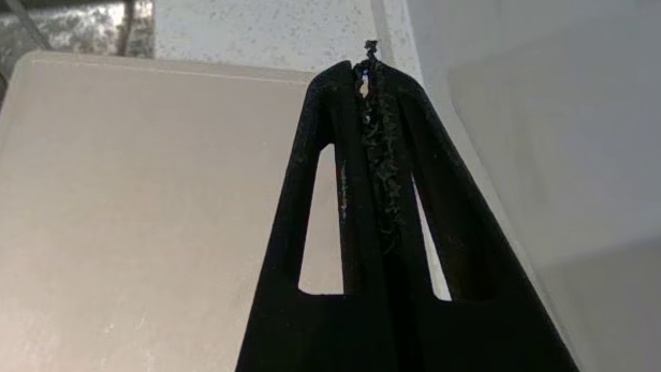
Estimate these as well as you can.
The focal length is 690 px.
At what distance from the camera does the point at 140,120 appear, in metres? 0.445 metres
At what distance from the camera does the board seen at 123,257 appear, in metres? 0.418 metres
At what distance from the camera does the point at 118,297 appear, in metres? 0.411 metres
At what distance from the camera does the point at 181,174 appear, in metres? 0.436 metres
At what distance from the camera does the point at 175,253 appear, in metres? 0.420 metres
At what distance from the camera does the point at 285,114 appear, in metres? 0.450 metres
